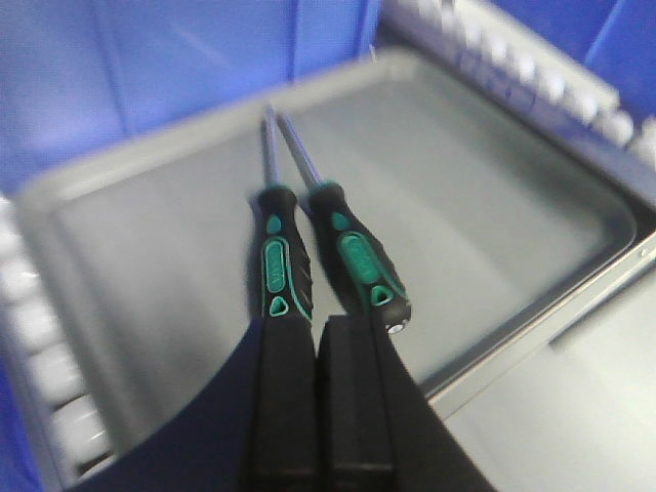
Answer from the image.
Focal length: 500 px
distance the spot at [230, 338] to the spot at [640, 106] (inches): 15.8
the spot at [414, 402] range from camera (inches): 3.2
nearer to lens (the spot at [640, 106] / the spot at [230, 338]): spot at [230, 338]
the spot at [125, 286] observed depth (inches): 11.4
